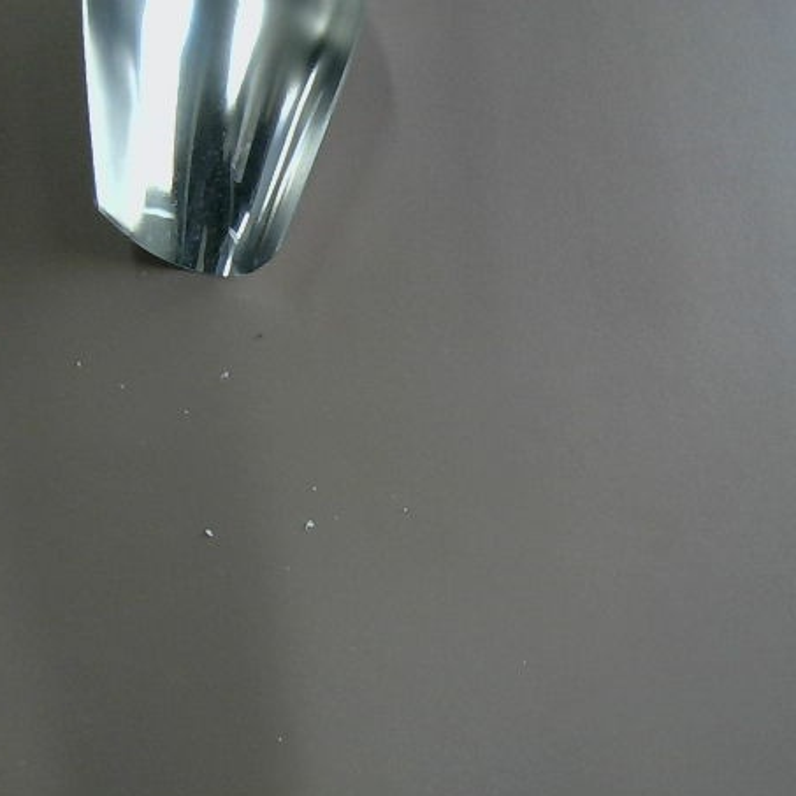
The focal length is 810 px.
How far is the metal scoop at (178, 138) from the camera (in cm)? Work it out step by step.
Actual size ≈ 8.2 cm
Edge pixels: (90, 138), (324, 138)
Apparent size = 324 - 90 = 234 px
Depth = focal length · actual size / apparent size = 810 · 8.2 / 234 = 28.4 cm
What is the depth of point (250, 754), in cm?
32.5
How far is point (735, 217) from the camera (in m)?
0.329
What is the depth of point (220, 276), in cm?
31.9
